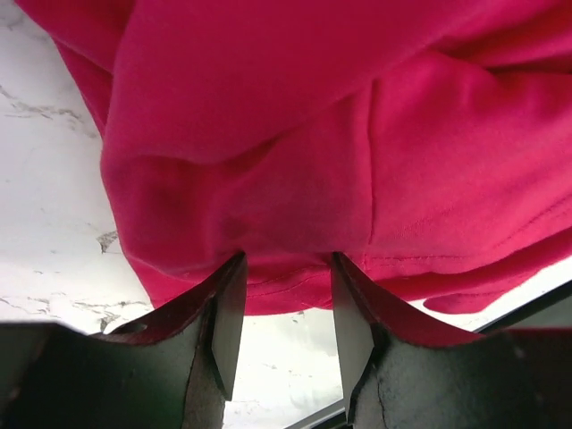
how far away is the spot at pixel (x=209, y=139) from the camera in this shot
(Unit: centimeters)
About 8.4 centimeters from the camera.
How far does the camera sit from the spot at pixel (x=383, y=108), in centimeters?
About 8.2 centimeters.
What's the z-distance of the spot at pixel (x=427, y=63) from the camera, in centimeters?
Estimated at 8.1 centimeters.
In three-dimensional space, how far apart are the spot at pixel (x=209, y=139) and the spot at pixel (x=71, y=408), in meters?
0.062 meters
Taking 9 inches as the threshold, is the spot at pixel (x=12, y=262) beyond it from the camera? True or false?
false
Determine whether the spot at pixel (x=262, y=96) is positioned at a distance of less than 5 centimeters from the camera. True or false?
false
